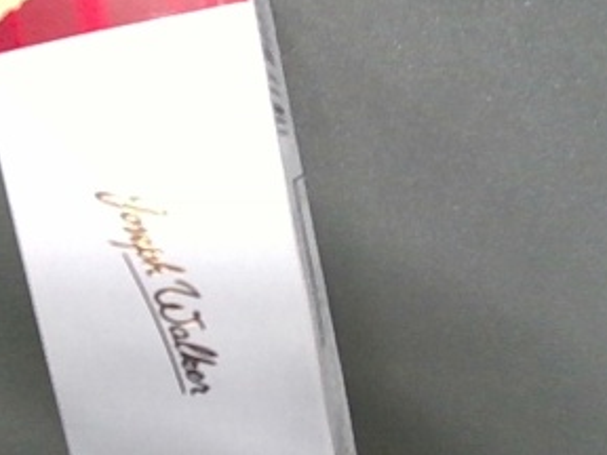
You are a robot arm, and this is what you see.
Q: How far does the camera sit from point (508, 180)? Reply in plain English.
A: The depth is 196 millimetres.
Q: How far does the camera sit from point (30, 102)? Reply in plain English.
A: The depth is 115 millimetres.
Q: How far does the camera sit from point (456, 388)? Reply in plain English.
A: The depth is 201 millimetres.
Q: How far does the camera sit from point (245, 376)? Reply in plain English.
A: The depth is 116 millimetres.
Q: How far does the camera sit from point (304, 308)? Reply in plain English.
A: The depth is 116 millimetres.
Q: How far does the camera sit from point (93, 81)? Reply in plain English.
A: The depth is 114 millimetres.
